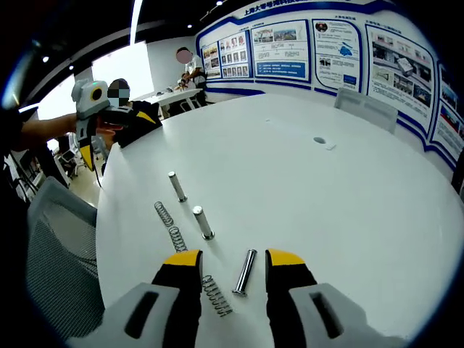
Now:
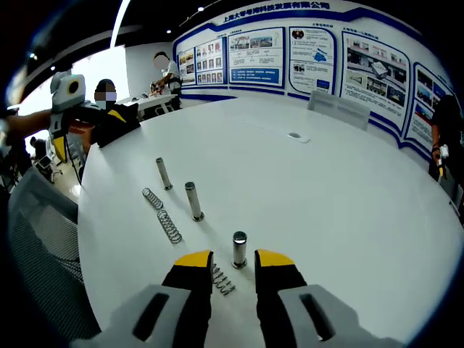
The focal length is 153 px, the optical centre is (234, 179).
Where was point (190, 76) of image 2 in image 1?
[215, 70]
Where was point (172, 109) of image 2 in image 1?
[197, 103]
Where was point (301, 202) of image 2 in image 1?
[316, 226]
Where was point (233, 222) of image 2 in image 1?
[241, 245]
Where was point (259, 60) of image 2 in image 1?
[285, 53]
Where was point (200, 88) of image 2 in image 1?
[226, 82]
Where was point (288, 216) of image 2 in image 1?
[299, 242]
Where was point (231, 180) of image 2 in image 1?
[246, 195]
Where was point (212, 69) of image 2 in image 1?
[237, 63]
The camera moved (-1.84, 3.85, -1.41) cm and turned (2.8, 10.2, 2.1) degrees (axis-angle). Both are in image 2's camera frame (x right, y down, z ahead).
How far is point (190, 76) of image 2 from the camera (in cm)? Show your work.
Match in image 1: (215, 70)
Lens distortion: too large to triangulate
Depth by eye ≈ 326.7 cm
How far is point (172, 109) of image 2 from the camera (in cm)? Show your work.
Match in image 1: (197, 103)
Lens distortion: too large to triangulate
Depth by eye ≈ 223.7 cm
